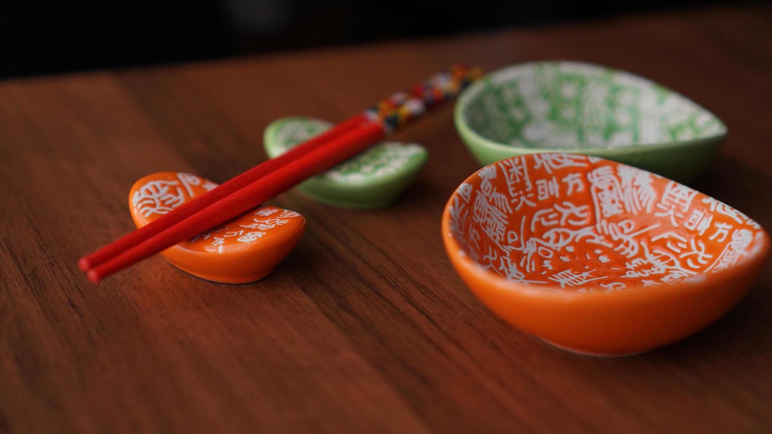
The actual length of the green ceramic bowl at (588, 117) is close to 11.6cm.
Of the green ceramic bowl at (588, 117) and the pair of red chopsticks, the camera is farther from the green ceramic bowl.
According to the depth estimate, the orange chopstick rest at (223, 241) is 33.2cm from the camera.
